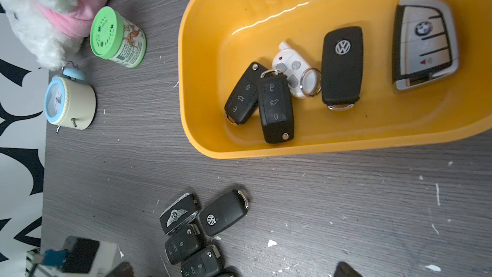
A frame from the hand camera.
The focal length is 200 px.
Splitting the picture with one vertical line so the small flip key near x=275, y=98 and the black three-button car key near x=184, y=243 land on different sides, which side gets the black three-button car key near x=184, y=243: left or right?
left
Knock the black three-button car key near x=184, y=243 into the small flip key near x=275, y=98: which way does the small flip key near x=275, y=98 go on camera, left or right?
right
